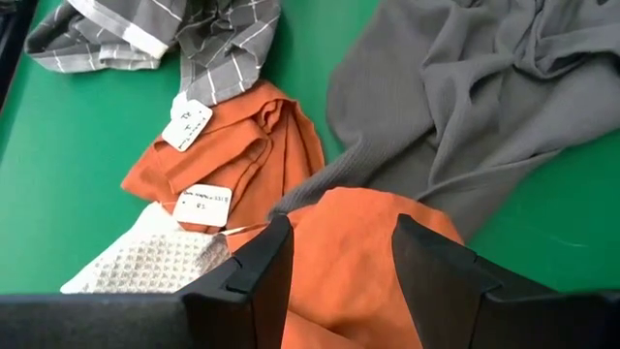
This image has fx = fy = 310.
### Tell me: which way should the gripper move sideways to avoid the orange cloth seen at column 255, row 153, left or right?
Right

### Gripper needs clearance from the white tag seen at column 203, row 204. Right or left?
Right

### Is a 0.3 m forward movement of the gripper going to overshoot the white tag with the fingertips? Yes or no?
Yes

### If the camera-carrying gripper advances 0.1 m, do the fingertips travel past the point even with the orange cloth seen at column 255, row 153? Yes or no?
No

